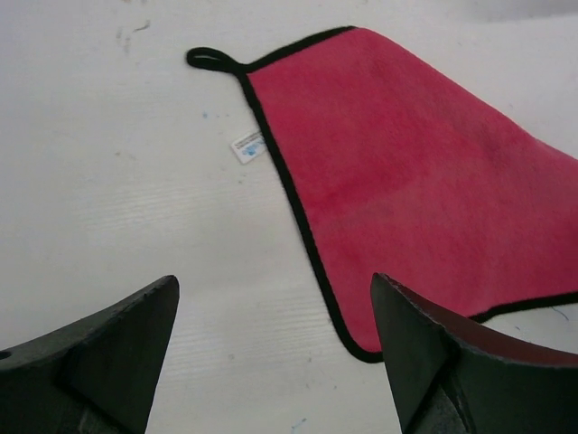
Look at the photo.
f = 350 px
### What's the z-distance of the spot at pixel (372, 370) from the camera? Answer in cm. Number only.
30.1

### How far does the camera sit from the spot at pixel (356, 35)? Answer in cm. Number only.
31.4

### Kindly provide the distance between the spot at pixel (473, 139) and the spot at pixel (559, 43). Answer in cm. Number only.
13.8

